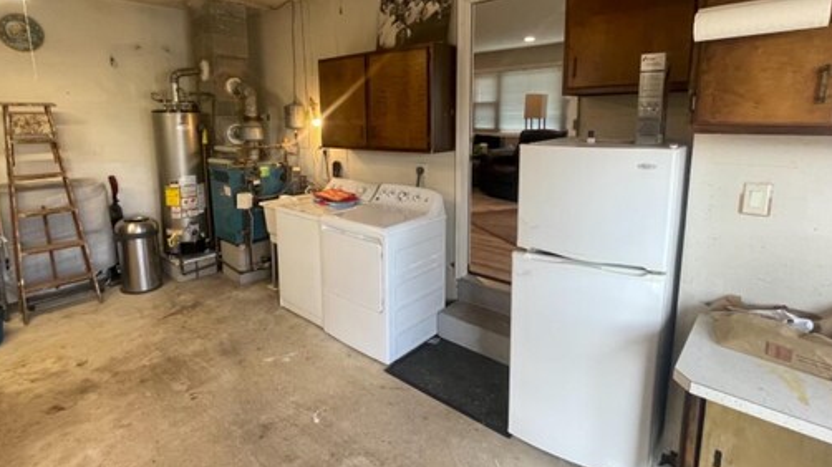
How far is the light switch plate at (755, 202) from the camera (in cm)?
156.0
